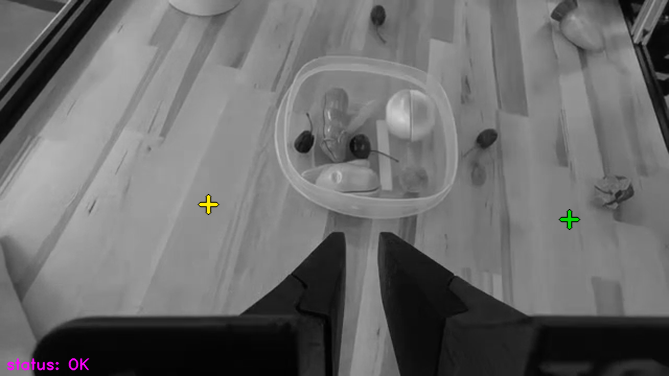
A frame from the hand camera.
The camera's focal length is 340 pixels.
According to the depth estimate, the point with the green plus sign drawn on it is 35.7 centimeters from the camera.
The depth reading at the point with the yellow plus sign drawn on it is 31.4 centimeters.
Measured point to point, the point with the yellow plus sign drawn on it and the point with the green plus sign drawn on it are 37.0 centimeters apart.
